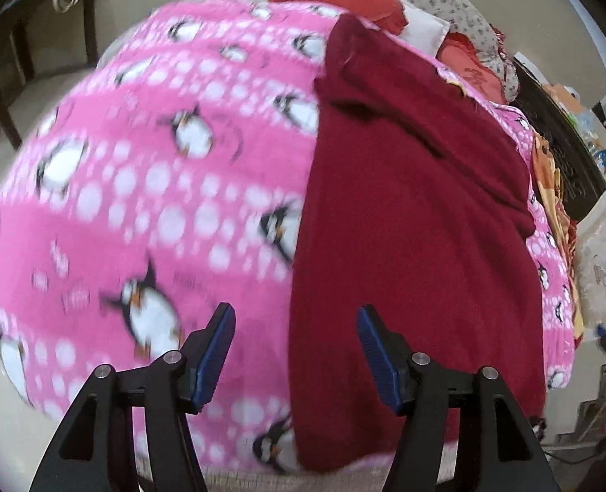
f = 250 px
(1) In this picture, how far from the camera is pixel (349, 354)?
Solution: approximately 143 millimetres
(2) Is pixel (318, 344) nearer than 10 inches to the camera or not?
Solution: yes
